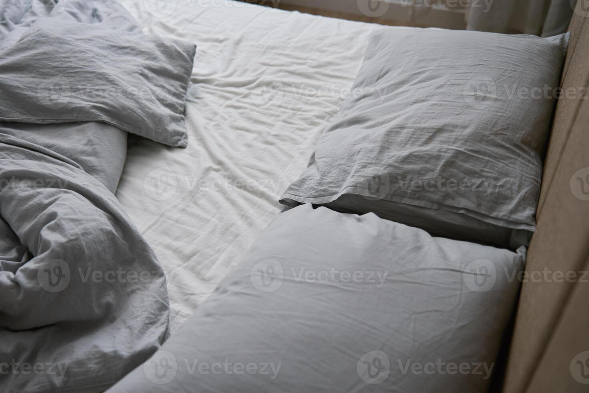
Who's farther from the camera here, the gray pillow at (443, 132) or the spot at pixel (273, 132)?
I think the spot at pixel (273, 132).
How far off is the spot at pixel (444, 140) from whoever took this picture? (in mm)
Close to 1354 mm.
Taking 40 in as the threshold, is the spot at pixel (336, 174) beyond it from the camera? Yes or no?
yes
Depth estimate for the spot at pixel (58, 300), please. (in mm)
1199 mm, roughly.
